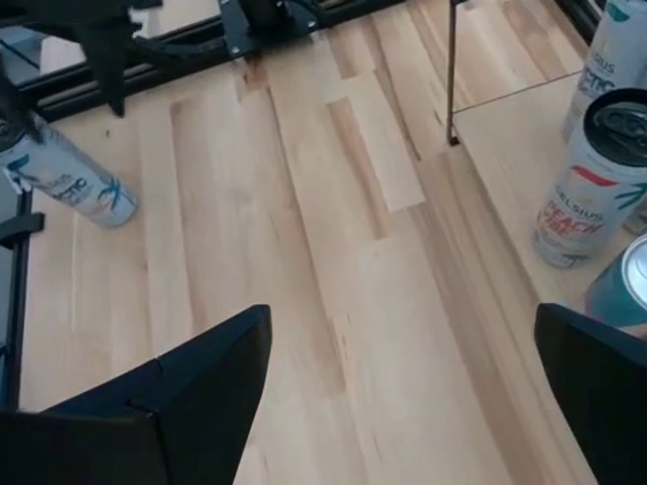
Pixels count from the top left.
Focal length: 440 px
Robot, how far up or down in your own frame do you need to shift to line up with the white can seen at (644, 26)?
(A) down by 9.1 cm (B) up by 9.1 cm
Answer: B
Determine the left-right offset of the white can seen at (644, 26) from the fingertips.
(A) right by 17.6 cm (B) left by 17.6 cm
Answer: A
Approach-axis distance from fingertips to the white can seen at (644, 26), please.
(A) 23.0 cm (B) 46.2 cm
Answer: A
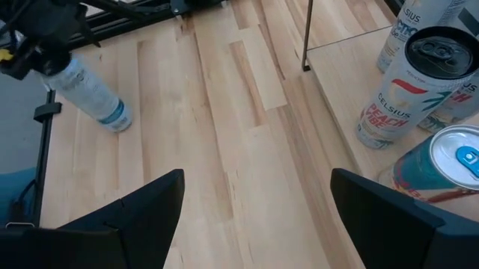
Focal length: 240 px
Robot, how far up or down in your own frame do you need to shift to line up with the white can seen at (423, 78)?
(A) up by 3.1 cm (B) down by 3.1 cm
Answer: A
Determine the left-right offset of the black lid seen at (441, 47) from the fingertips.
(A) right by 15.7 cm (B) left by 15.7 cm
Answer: A
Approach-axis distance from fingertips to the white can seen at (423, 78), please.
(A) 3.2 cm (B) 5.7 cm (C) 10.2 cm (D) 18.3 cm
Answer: C
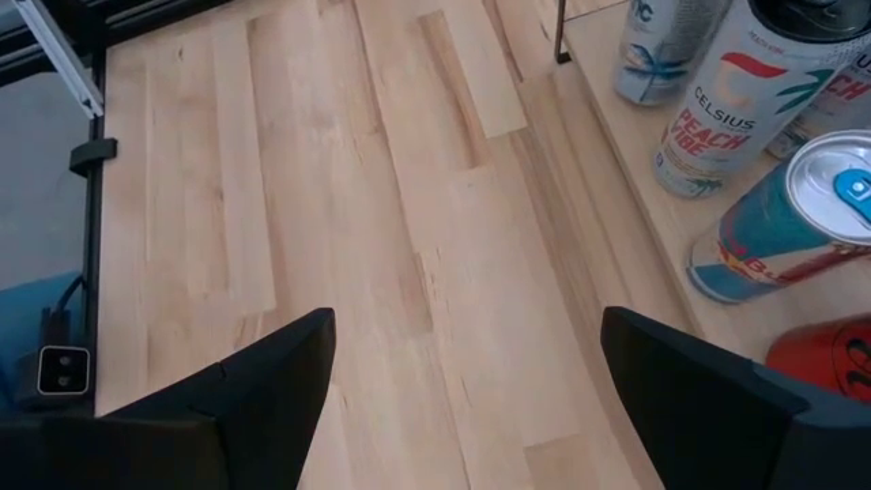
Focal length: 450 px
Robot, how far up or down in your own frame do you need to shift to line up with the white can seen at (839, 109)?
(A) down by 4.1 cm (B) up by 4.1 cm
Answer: B
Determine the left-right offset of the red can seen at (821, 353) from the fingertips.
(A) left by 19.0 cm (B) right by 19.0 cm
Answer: B
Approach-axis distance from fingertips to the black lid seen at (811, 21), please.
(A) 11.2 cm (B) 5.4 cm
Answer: A
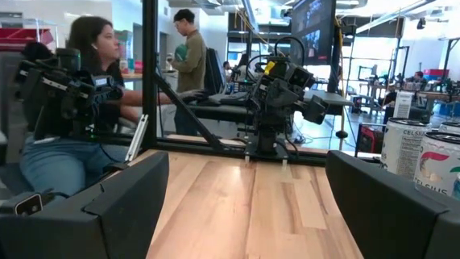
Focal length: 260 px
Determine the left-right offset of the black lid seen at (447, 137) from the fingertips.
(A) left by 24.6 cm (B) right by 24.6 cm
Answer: B
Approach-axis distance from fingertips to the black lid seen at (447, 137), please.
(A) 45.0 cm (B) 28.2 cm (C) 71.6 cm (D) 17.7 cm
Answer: D
